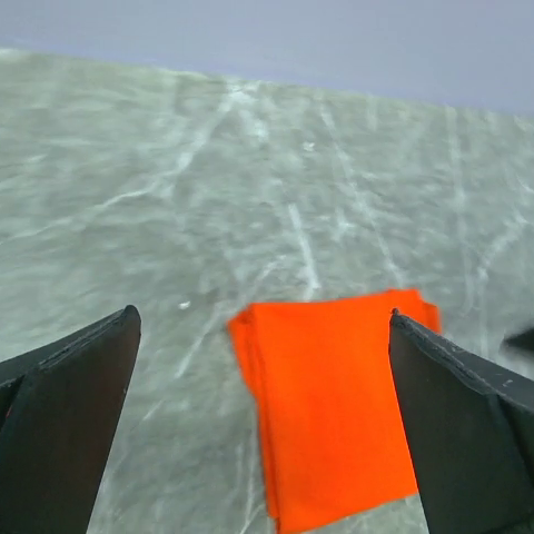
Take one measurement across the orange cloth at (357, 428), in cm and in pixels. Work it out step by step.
Physical size ≈ 20.6 cm
Edges: (330, 302), (374, 506)
Size in pixels = √((374 - 330)² + (506 - 302)²) = 209 px
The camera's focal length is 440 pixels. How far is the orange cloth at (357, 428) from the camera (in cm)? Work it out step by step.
Depth = focal length · physical size / size in pixels = 440 · 20.6 / 209 = 43.4 cm
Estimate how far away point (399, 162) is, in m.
0.591
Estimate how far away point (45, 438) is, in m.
0.091
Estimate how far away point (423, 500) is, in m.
0.113
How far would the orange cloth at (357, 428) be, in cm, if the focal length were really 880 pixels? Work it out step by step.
Depth = focal length · physical size / size in pixels = 880 · 20.6 / 209 = 86.7 cm
